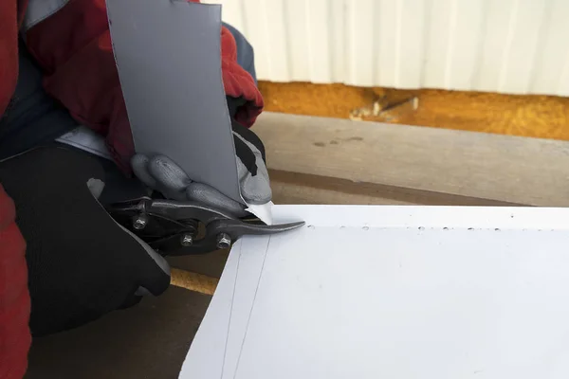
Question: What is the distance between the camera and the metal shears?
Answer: about 21.9 inches

